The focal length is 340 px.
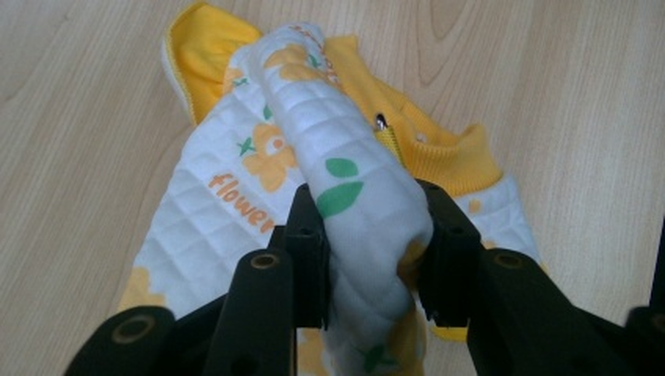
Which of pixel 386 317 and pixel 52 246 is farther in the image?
pixel 52 246

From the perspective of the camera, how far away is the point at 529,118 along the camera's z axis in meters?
0.182

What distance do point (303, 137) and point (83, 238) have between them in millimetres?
160

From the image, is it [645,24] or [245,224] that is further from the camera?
[645,24]

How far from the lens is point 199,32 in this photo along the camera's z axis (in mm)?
161

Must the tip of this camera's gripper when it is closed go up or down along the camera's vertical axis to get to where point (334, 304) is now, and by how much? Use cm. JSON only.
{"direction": "down", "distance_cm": 2.0}

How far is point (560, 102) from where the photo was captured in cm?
18.3

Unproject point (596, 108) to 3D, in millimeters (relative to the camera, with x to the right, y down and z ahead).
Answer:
(143, -43, 182)

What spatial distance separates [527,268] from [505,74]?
0.150 m

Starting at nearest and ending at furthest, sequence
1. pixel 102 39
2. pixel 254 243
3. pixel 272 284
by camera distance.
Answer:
pixel 272 284 → pixel 254 243 → pixel 102 39

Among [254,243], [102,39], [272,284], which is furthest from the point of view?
[102,39]

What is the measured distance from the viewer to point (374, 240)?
7.5 centimetres

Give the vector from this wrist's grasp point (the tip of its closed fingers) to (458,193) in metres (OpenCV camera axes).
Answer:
(0.040, -0.005, 0.020)

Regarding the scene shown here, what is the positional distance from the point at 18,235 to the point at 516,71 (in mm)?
284

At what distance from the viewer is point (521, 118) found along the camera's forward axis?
182 mm

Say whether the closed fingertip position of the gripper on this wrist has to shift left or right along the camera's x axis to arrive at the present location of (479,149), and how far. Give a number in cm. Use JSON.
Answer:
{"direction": "right", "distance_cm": 4.5}

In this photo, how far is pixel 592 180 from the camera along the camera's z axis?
0.178 m

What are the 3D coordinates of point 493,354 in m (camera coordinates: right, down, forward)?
(0.030, 0.031, 0.063)

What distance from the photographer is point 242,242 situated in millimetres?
100

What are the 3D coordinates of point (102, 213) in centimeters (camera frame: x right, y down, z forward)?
(-12.3, 1.4, 18.1)

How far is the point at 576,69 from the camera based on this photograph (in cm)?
18.5

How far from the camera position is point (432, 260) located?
0.256 feet

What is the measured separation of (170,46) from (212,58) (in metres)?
0.019

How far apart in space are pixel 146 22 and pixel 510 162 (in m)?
0.218

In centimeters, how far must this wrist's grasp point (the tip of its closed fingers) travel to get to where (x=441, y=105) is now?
9.9

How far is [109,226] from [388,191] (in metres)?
0.168

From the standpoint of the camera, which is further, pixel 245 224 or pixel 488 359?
pixel 245 224
